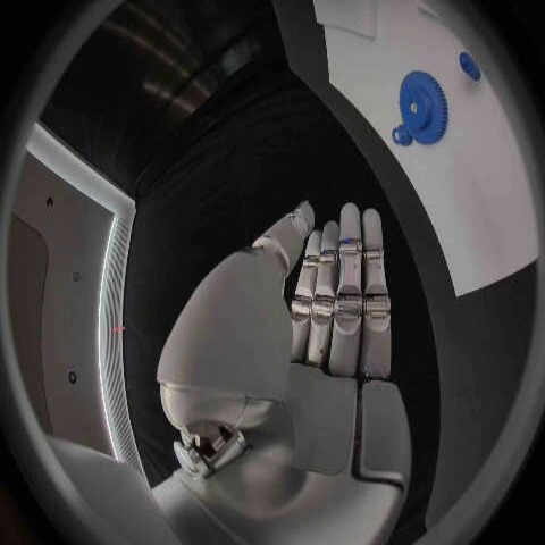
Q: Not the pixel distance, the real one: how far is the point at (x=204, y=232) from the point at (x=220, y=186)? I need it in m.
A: 0.232 m.
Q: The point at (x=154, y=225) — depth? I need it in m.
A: 0.967 m.
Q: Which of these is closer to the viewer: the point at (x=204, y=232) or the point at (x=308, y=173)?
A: The point at (x=308, y=173).
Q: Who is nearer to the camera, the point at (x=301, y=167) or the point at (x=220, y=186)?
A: The point at (x=301, y=167).
